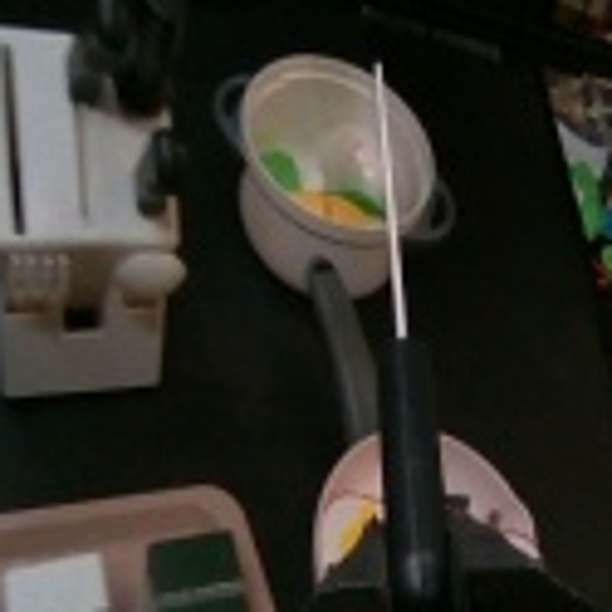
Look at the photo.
- measured depth of the spot at (x=428, y=7): 63 cm
- the spot at (x=330, y=232) distance from viewpoint: 41 cm
- the spot at (x=487, y=423) camera range: 43 cm
- estimated depth of the spot at (x=286, y=134): 48 cm
- the spot at (x=22, y=609) distance to camera: 28 cm
- point-to-point distance the spot at (x=428, y=7)–the spot at (x=565, y=7): 14 cm
